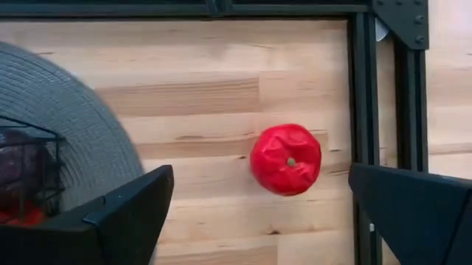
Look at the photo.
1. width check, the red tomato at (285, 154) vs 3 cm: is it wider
yep
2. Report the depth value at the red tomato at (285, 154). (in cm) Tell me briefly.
The red tomato at (285, 154) sits 21.3 cm from the camera.
